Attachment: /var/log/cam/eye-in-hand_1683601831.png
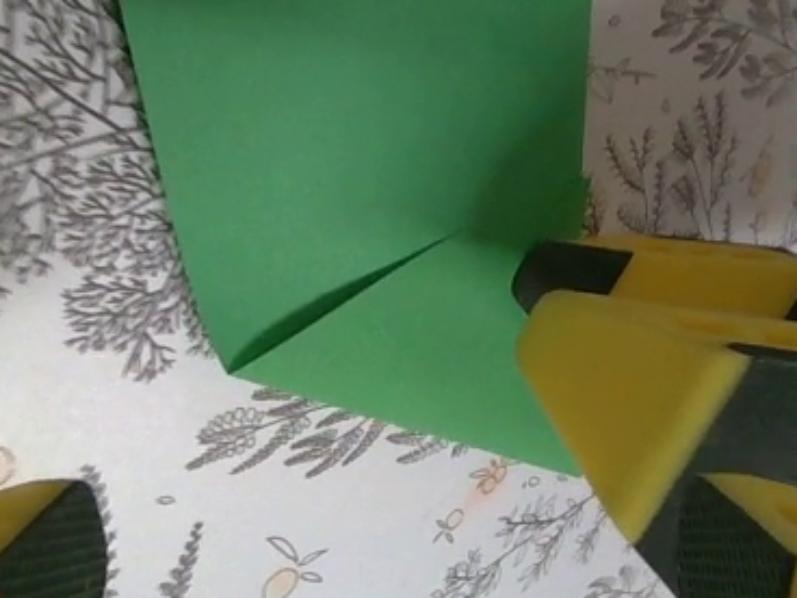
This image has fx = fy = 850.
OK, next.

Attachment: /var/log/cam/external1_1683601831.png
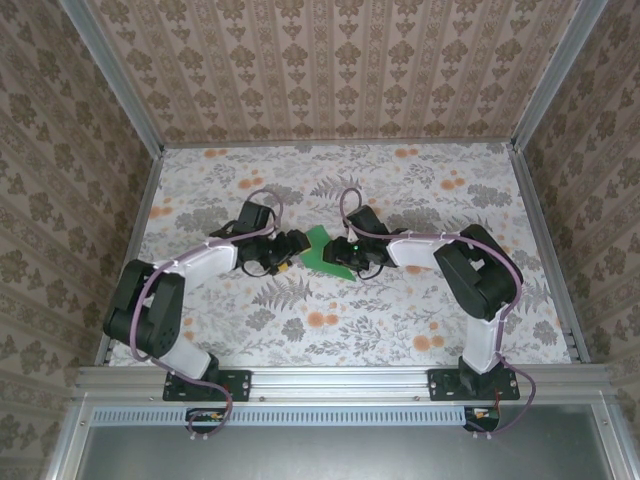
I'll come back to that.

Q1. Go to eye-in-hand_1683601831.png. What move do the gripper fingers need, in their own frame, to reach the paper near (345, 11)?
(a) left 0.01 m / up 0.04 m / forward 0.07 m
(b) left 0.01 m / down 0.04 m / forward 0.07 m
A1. a

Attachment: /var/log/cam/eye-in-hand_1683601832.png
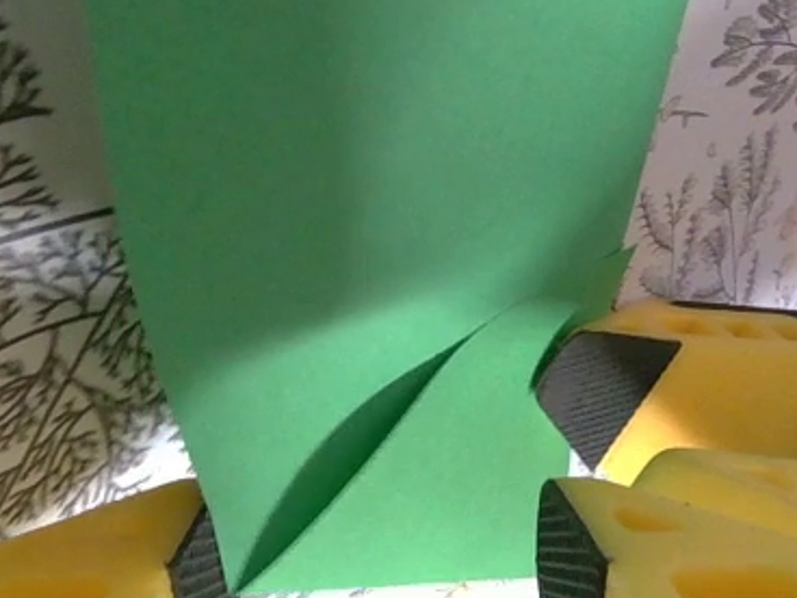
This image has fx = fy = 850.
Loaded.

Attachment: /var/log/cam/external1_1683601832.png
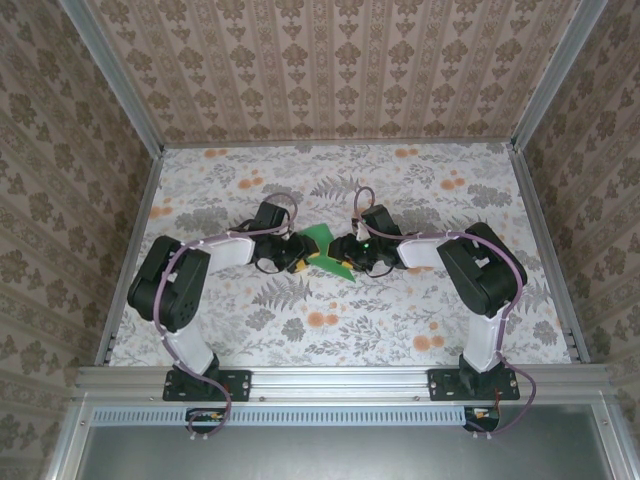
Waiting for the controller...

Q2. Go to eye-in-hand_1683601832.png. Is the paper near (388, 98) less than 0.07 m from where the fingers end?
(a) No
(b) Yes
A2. b

